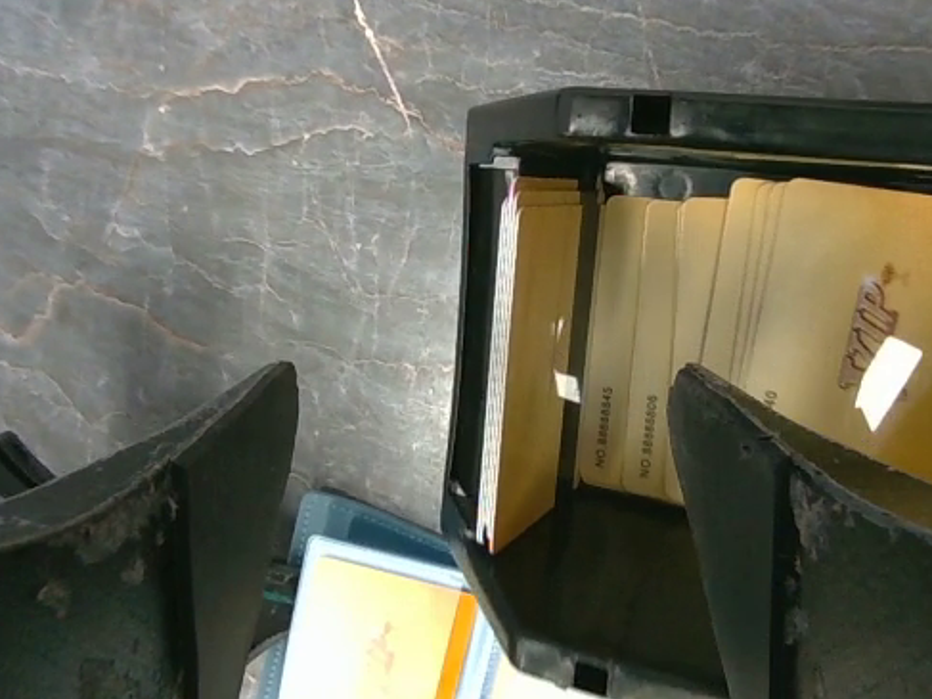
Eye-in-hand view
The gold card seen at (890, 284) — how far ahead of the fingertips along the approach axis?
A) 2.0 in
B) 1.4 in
B
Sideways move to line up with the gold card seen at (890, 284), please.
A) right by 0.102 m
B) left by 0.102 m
A
